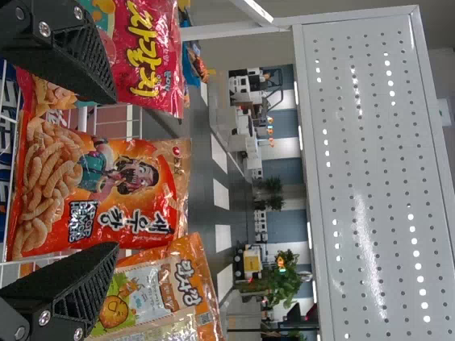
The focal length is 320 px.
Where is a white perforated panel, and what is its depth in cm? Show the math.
Location: (365, 222)
Opposite edges: (308, 200), (452, 184)
Apparent size = √((452 − 308)² + (200 − 184)²) = 145 px
Actual size ≈ 19.3 cm
Depth = focal length × actual size / apparent size = 320 × 19.3 / 145 = 42.6 cm
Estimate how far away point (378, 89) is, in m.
0.454
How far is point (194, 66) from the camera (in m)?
1.661
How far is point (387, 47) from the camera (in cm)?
46.4
